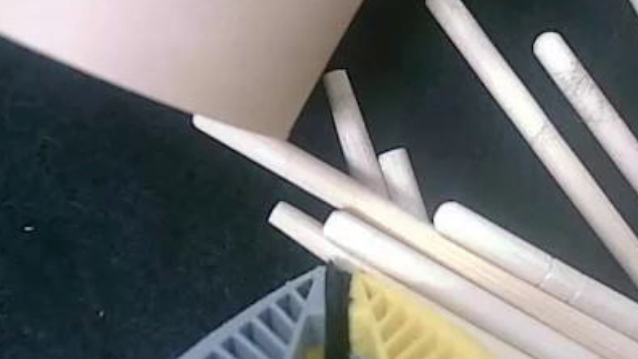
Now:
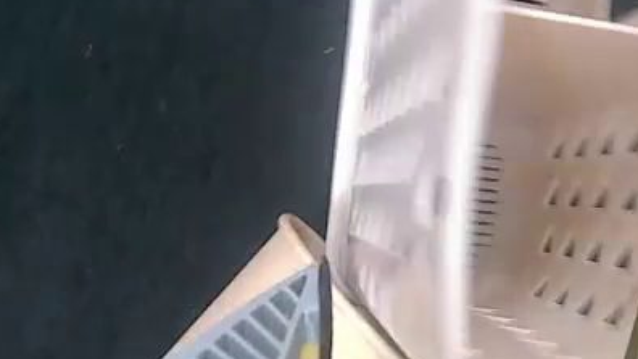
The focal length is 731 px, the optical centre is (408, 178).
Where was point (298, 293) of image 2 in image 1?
moved
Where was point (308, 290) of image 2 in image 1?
moved
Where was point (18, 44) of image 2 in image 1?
out of view
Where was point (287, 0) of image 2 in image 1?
out of view
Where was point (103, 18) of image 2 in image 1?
out of view
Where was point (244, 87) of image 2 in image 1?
out of view
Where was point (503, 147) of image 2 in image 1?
out of view
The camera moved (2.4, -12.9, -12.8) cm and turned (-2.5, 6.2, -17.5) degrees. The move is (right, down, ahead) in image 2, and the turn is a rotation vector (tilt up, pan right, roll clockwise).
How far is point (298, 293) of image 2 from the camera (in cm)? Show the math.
Match in image 1: it moved, so can't triangulate
Estimated depth ≈ 12.2 cm
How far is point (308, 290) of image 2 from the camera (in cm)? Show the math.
Match in image 1: it moved, so can't triangulate
Estimated depth ≈ 12.2 cm
